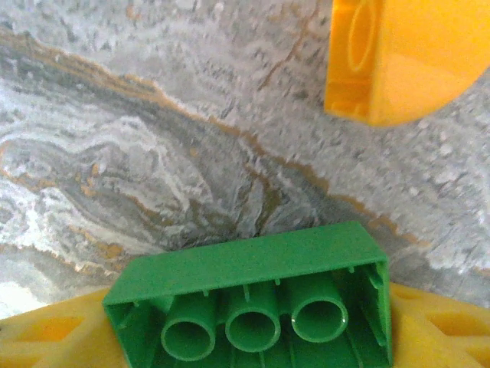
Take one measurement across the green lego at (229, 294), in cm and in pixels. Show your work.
Actual size ≈ 6.6 cm
Edge pixels: (107, 294), (388, 294)
Size in the image = 388 − 107 = 281 px
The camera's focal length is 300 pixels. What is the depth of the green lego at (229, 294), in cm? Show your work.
Depth = focal length × actual size ÷ size in the image = 300 × 6.6 ÷ 281 = 7.0 cm
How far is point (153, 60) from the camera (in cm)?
7.3
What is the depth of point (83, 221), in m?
0.09
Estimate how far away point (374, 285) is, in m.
0.07
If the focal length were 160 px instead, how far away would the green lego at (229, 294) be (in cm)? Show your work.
Depth = focal length × actual size ÷ size in the image = 160 × 6.6 ÷ 281 = 3.8 cm
